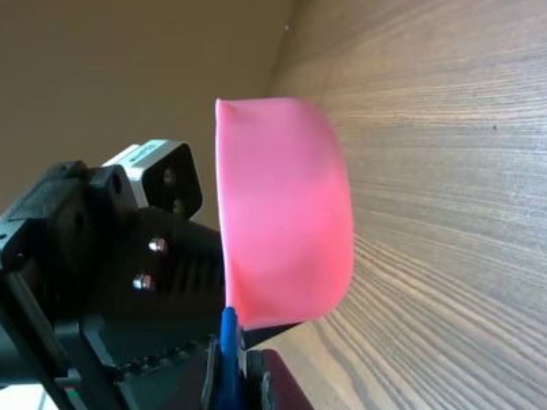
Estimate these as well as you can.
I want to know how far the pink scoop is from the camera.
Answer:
0.11 m
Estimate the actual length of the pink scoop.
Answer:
0.06 m
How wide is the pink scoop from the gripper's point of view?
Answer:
0.03 m
